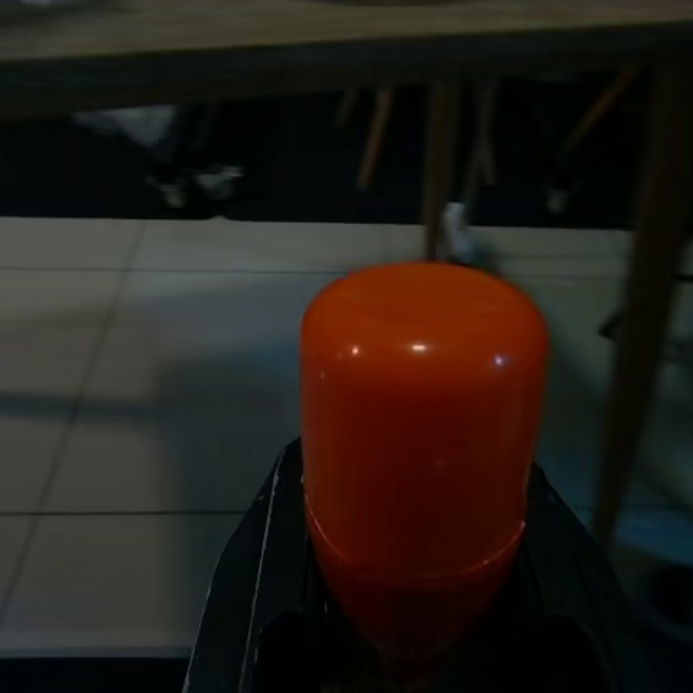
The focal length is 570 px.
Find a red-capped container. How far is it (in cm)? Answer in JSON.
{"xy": [422, 357], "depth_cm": 5.7}
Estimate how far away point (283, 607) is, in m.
0.06
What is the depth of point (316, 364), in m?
0.06
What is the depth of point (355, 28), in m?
0.25
